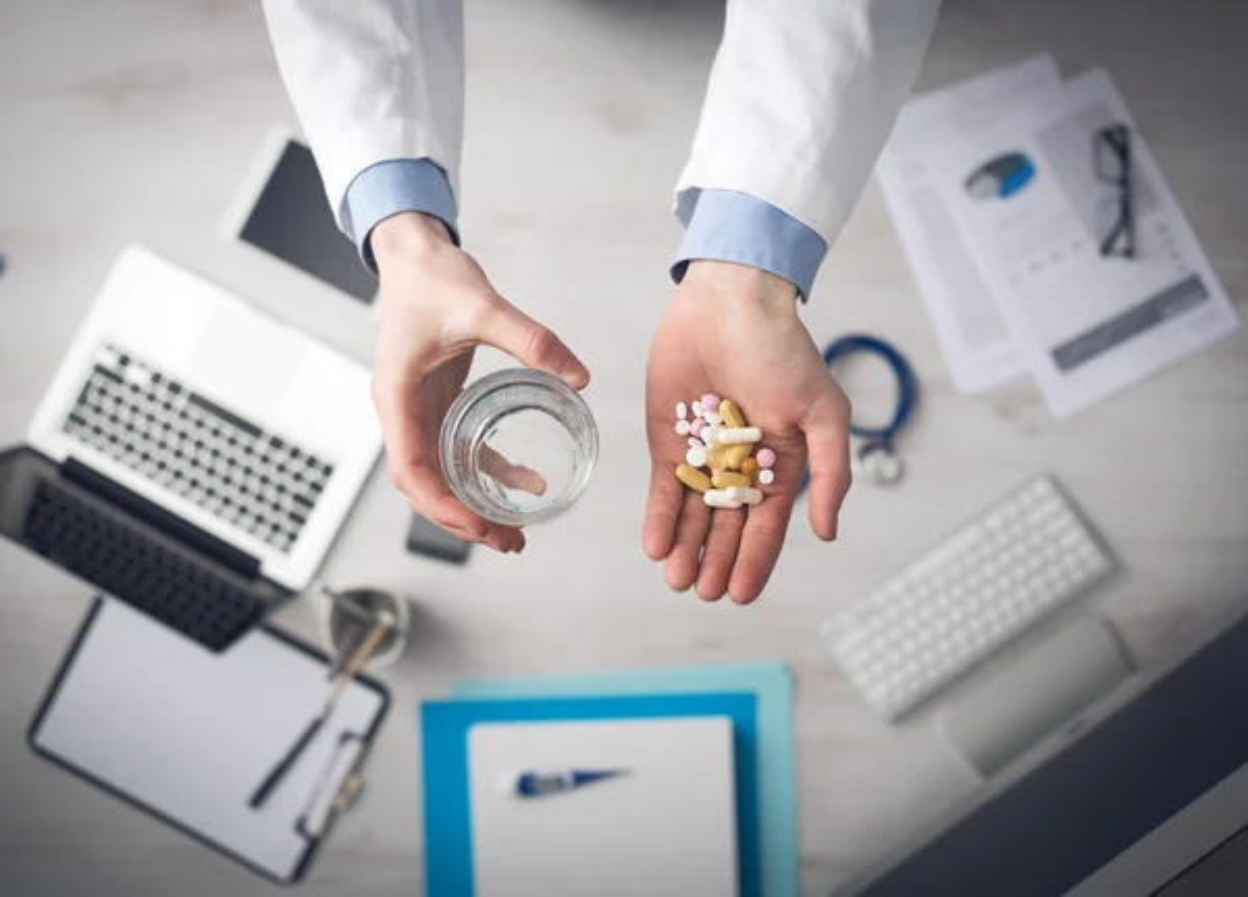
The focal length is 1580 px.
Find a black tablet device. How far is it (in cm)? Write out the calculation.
Location: (296, 219)
Edges: (256, 157), (365, 302)
Size in the image = √((365 − 256)² + (302 − 157)²) = 181 px
Physical size ≈ 16.8 cm
Depth = focal length × physical size ÷ size in the image = 1580 × 16.8 ÷ 181 = 146.7 cm
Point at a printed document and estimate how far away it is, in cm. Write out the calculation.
Location: (1061, 238)
Edges: (1003, 121), (1153, 371)
Size in the image = √((1153 − 1003)² + (371 − 121)²) = 292 px
Physical size ≈ 27.1 cm
Depth = focal length × physical size ÷ size in the image = 1580 × 27.1 ÷ 292 = 146.6 cm
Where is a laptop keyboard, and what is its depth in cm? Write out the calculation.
Location: (196, 448)
Edges: (84, 386), (310, 513)
Size in the image = √((310 − 84)² + (513 − 386)²) = 259 px
Physical size ≈ 23.7 cm
Depth = focal length × physical size ÷ size in the image = 1580 × 23.7 ÷ 259 = 144.6 cm
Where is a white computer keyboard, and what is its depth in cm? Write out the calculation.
Location: (968, 598)
Edges: (849, 677), (1082, 519)
Size in the image = √((1082 − 849)² + (677 − 519)²) = 282 px
Physical size ≈ 25.9 cm
Depth = focal length × physical size ÷ size in the image = 1580 × 25.9 ÷ 282 = 145.1 cm
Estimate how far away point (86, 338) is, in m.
1.457
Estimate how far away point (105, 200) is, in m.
1.472
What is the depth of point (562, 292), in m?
1.470
